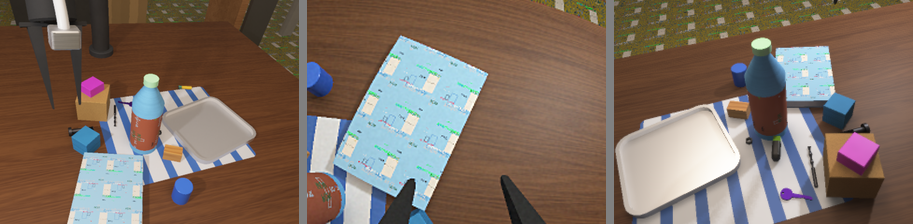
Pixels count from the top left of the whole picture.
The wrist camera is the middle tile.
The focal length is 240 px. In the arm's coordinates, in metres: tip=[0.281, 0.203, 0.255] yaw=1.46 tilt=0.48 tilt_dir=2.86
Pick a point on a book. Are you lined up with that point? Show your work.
Book: at (410, 119)
Where the gripper would land: (443, 170)
Error right in the picture ≈ -0.040 m
Error up in the picture ≈ 0.065 m
Picture right, in the arm's axes = (cos(yaw), sin(yaw)) = (cos(1.46), sin(1.46)) = (0.111, 0.994)
Picture up, in the arm's axes = (-sin(yaw), cos(yaw)) = (-0.994, 0.111)
Move = error right · picture right + error up · picture up = -0.040 · (0.111, 0.994) + 0.065 · (-0.994, 0.111) = (-0.069, -0.033) m
Goal = tip + move = (0.281, 0.203) + (-0.069, -0.033) = (0.212, 0.170) m
Length of the move = √((-0.069)² + (-0.033)²) = 0.076 m
Lined up (within 0.02 m)? 0.076 ≥ 0.02, so no
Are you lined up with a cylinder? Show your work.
Cylinder: at (314, 79)
Where the gripper would land: (443, 170)
Error right in the picture ≈ -0.167 m
Error up in the picture ≈ 0.117 m
Picture right, in the arm's axes = (cos(yaw), sin(yaw)) = (cos(1.46), sin(1.46)) = (0.111, 0.994)
Picture up, in the arm's axes = (-sin(yaw), cos(yaw)) = (-0.994, 0.111)
Move = error right · picture right + error up · picture up = -0.167 · (0.111, 0.994) + 0.117 · (-0.994, 0.111) = (-0.135, -0.153) m
Goal = tip + move = (0.281, 0.203) + (-0.135, -0.153) = (0.146, 0.050) m
Length of the move = √((-0.135)² + (-0.153)²) = 0.204 m
Lined up (within 0.02 m)? 0.204 ≥ 0.02, so no
